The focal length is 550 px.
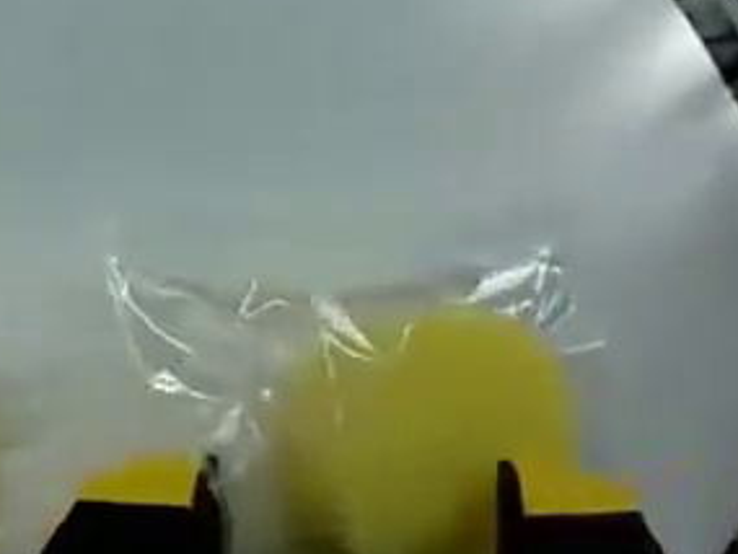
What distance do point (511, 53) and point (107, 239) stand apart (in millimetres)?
228

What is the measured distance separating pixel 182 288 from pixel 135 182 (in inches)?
1.29

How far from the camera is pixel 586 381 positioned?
215mm

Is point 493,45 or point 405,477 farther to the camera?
point 493,45

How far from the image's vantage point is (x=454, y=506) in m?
0.113

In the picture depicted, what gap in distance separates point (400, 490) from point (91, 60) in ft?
0.481

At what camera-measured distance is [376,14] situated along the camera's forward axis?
8.65 inches

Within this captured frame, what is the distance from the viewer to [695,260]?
12.35 inches

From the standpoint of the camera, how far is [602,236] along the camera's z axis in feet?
0.838

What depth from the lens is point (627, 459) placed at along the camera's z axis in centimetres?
21.5

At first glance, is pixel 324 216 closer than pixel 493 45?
Yes

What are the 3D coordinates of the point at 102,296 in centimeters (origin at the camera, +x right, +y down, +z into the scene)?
(-6.7, 0.7, 12.7)

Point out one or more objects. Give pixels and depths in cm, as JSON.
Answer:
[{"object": "round yellow silicone block", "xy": [410, 410], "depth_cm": 11.5}]

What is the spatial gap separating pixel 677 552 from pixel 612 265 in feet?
0.502

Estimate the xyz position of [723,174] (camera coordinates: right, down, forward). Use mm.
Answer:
(319, -80, 412)

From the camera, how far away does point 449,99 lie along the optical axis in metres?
0.226

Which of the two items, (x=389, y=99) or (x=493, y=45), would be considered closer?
(x=389, y=99)

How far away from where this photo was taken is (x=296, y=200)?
16.8 cm
